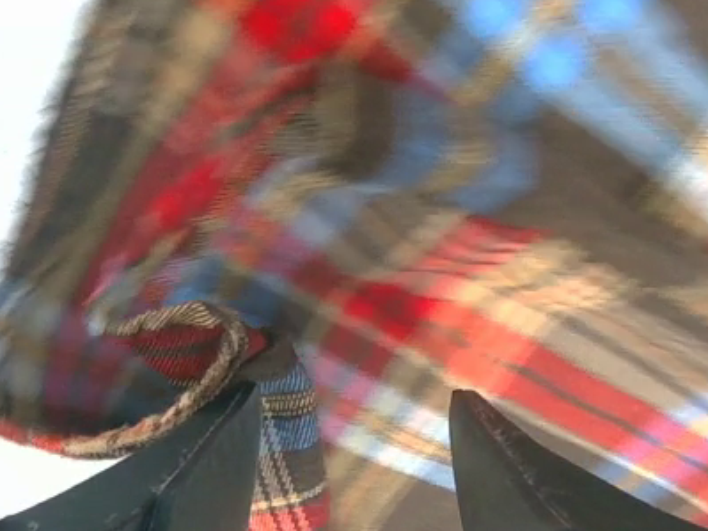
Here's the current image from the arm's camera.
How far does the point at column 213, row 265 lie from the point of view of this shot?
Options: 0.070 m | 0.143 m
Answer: 0.143 m
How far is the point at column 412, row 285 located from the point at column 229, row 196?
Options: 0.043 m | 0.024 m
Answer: 0.043 m
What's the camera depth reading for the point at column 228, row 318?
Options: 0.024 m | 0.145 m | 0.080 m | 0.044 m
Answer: 0.145 m
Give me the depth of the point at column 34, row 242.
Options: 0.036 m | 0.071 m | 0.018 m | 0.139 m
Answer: 0.139 m
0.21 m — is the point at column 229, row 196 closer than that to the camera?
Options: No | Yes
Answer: Yes
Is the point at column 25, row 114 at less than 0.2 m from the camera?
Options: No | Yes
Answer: Yes
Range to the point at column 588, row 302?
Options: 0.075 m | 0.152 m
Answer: 0.152 m
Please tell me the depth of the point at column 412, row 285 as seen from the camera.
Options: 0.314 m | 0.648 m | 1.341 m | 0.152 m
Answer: 0.152 m
